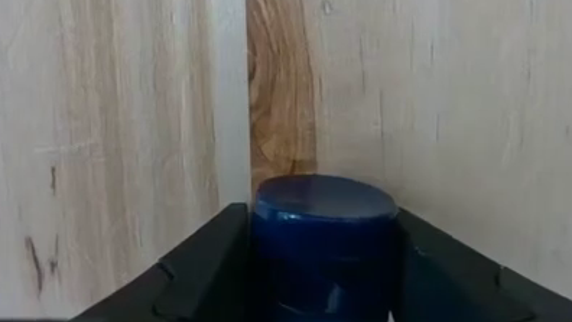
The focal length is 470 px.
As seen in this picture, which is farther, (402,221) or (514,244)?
(514,244)

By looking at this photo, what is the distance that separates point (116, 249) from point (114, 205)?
0.011 m

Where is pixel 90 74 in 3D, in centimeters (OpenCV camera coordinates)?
(-4.5, -2.0, 10.5)

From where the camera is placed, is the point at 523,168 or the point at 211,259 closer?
the point at 211,259

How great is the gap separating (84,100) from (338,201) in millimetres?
62

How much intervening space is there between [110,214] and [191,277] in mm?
49

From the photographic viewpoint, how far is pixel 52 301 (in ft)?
0.367

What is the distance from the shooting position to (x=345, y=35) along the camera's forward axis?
11.1cm

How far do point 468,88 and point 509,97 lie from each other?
0.036 ft

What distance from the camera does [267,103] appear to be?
0.364 feet

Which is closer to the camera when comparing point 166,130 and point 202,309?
point 202,309

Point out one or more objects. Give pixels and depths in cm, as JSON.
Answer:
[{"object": "small dark blue bottle", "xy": [314, 309], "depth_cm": 8.9}, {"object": "cap", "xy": [325, 220], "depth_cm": 8.7}]

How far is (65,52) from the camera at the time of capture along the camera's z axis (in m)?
0.104

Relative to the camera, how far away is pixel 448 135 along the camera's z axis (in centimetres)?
11.7

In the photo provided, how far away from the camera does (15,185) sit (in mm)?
107

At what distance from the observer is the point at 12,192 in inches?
4.22

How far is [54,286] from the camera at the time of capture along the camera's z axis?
4.38 inches

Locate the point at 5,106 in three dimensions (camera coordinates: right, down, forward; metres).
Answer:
(-0.064, -0.013, 0.104)
